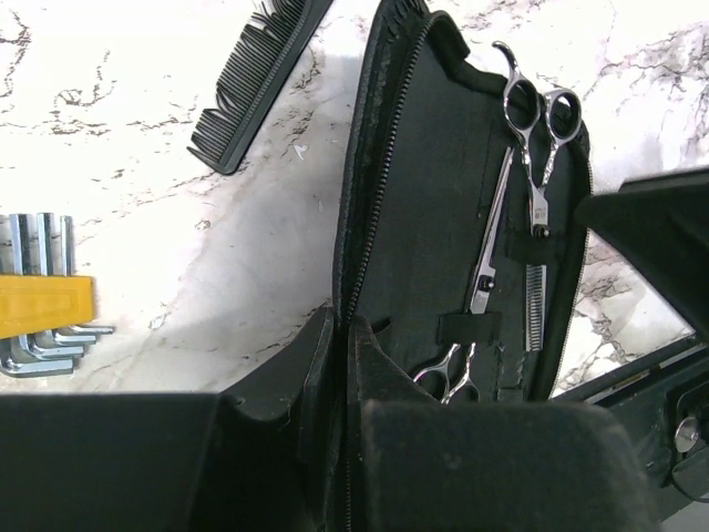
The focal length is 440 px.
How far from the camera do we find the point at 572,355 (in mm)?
281

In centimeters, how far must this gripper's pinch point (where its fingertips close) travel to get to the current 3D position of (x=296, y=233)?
6.1

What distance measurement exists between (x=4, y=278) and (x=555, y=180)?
0.839 ft

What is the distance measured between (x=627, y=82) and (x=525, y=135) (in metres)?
0.096

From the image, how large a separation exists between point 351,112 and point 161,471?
0.185 meters

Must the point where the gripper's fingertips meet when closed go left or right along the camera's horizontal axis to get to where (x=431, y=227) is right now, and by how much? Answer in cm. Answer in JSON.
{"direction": "right", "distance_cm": 4.3}

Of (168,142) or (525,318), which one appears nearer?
(168,142)

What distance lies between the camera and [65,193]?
15.6 cm

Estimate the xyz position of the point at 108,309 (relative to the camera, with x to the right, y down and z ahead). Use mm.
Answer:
(-97, 15, 168)

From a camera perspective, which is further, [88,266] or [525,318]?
[525,318]

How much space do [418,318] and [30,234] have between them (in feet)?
0.539

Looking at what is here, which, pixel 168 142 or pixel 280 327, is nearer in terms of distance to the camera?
pixel 168 142

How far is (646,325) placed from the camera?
308mm

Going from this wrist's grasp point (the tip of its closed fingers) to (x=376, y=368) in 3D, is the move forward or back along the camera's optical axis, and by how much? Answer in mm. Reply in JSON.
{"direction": "back", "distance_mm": 55}

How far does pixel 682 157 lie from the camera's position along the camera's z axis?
29.5 cm

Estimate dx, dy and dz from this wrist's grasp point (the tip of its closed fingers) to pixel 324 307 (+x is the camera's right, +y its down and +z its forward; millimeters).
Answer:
(-5, -6, -1)

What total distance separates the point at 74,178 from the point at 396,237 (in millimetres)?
129

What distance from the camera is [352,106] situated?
0.195 metres

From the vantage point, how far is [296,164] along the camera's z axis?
18.9 centimetres

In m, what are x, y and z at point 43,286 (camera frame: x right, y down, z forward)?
(-0.111, 0.005, 0.152)

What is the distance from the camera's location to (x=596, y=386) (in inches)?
11.69

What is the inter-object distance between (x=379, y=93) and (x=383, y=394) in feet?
0.453

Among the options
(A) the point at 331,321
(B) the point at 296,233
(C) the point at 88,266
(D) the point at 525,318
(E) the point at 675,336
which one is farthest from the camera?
(E) the point at 675,336

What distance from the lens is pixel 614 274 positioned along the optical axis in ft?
0.934

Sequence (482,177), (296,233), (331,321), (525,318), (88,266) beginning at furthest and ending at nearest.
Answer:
(525,318) → (482,177) → (296,233) → (88,266) → (331,321)

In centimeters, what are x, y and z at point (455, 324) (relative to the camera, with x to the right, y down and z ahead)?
(5.2, 2.8, 22.8)

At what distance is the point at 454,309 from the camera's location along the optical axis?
229 millimetres
